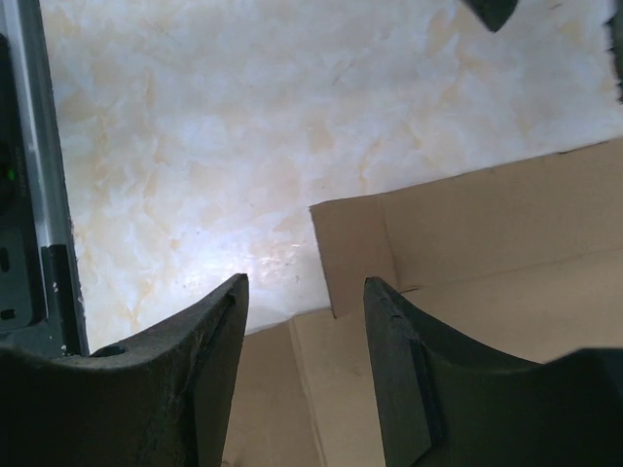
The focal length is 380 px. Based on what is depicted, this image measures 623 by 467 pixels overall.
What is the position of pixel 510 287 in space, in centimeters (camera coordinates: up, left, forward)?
(-2.9, -11.2, 21.3)

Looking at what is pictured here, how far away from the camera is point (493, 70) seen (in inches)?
8.52

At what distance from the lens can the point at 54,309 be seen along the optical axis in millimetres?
245

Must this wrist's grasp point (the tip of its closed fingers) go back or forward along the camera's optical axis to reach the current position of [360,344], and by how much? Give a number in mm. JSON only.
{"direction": "forward", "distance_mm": 74}

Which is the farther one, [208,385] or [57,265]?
[57,265]

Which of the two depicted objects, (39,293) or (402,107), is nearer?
(402,107)

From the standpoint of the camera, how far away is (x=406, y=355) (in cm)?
8.6

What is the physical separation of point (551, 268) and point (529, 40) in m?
0.13

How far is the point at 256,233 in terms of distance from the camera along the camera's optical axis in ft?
0.76

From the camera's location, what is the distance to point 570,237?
0.21 m

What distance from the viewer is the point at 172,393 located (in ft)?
0.23

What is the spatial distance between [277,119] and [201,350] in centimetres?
17.5

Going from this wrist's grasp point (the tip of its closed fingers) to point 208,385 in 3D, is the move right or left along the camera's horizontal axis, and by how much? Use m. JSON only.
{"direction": "left", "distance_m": 0.021}

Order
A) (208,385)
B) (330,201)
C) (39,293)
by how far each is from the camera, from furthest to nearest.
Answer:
(39,293) > (330,201) > (208,385)

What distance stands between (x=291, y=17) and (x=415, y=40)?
0.08 meters

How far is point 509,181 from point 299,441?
194 mm

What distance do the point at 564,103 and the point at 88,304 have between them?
312mm

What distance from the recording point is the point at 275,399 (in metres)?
0.22

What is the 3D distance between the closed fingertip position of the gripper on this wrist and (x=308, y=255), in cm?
8.0

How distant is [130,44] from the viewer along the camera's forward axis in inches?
9.66

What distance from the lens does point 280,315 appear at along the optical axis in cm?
23.0

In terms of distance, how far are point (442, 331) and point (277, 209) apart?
0.15m

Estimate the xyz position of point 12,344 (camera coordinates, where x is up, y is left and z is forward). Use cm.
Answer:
(-7.0, 19.3, 24.3)

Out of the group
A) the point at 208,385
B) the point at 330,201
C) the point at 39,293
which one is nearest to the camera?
the point at 208,385

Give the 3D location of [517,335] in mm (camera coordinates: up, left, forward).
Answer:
(-55, -116, 212)

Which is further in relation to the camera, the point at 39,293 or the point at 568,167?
the point at 39,293

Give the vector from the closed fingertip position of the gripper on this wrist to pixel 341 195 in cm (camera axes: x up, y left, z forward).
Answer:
(4.5, -2.1, 7.7)
